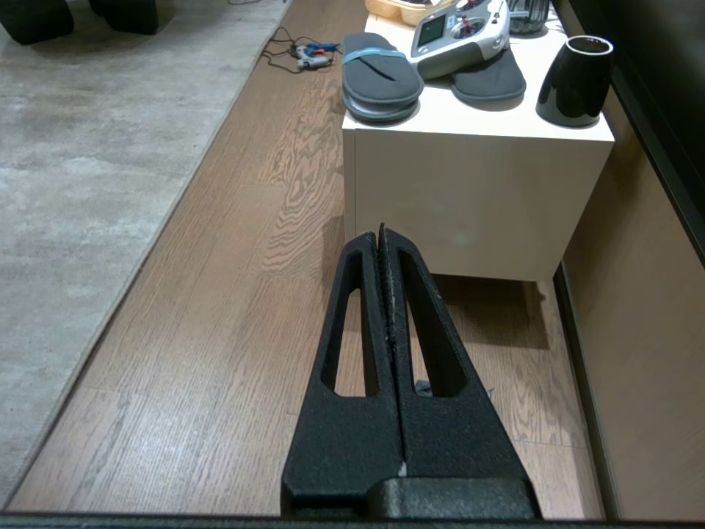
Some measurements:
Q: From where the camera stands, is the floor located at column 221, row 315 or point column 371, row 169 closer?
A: point column 371, row 169
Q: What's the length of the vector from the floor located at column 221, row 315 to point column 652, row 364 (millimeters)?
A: 726
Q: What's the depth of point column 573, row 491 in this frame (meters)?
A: 0.72
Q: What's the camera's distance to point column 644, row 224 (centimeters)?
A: 66
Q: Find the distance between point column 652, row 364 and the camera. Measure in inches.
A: 24
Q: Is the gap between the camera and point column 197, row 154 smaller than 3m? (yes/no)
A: Yes
